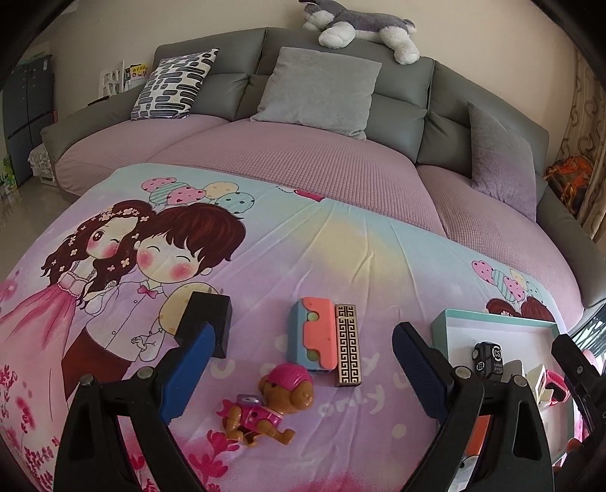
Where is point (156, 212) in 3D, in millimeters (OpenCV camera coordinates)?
(-212, -70, 286)

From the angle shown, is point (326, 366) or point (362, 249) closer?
point (326, 366)

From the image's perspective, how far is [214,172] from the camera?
0.41m

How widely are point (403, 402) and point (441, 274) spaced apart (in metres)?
0.20

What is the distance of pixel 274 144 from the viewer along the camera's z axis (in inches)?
21.34

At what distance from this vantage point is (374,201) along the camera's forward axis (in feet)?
1.39

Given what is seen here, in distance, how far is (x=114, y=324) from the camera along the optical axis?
0.570 feet

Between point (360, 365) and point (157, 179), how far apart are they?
433mm

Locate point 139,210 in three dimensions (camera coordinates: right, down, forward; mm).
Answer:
(-244, -76, 283)

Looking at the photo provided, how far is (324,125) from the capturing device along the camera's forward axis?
2.227ft

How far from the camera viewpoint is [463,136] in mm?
675

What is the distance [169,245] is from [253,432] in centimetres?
22.5

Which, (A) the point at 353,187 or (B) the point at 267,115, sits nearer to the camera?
(A) the point at 353,187

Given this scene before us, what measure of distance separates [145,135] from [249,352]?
0.85 m

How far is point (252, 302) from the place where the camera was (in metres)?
0.22

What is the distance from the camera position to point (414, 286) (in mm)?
267

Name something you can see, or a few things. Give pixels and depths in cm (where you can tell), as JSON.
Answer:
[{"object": "black cube-like block", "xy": [207, 317]}, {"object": "slim black-and-gold patterned box", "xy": [348, 344], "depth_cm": 19.5}, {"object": "cartoon-print pastel bedsheet", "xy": [341, 246], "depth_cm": 29.7}, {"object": "blue-and-orange rectangular toy case", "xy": [312, 337], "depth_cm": 19.2}]
